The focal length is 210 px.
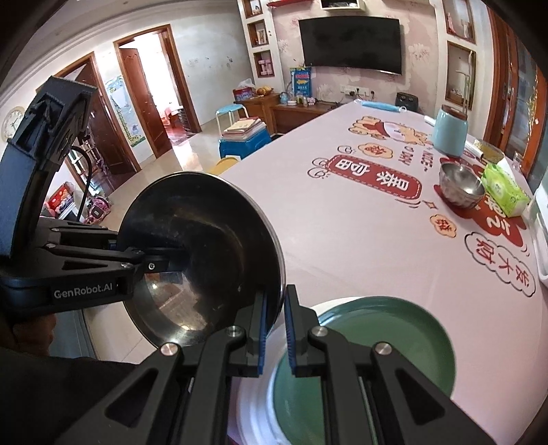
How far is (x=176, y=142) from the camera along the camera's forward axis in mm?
3015

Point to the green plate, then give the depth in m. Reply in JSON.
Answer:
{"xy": [399, 331], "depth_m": 0.157}

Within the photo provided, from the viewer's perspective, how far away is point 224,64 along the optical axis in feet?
8.657

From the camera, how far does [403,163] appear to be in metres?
0.400

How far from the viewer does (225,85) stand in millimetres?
2922

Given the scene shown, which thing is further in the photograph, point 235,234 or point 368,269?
point 368,269

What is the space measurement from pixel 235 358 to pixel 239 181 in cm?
39.7

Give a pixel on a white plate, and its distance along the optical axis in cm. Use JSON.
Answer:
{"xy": [253, 394], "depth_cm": 15.6}

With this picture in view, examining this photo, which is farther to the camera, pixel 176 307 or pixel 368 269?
pixel 368 269

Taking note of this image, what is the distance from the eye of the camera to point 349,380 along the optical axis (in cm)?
5.0

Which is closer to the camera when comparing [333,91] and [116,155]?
[333,91]

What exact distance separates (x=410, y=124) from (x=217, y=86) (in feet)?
11.372

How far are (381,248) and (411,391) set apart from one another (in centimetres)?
24.8

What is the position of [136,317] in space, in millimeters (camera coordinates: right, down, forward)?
(-102, 60, 122)

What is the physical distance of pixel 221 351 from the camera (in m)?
0.065

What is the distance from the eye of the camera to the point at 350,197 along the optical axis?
34.5 cm

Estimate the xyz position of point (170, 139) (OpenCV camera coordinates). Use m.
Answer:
(-1.875, -1.728, 3.138)

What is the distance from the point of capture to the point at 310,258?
27.5cm

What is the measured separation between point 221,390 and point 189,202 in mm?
121
